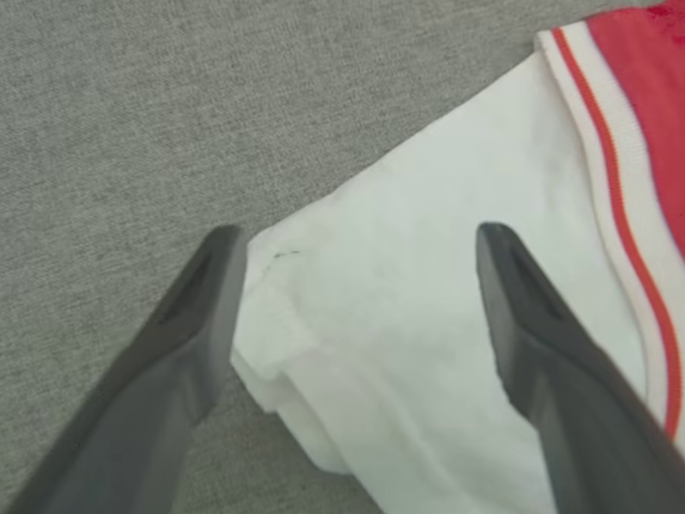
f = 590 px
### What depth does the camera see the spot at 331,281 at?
16.3 cm

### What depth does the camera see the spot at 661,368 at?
15.2 cm

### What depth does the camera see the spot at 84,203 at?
16.0 cm

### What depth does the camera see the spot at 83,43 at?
16.5 cm

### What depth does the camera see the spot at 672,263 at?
16.0 cm

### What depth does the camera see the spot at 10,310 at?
15.7 cm

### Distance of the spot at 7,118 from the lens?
16.1 cm

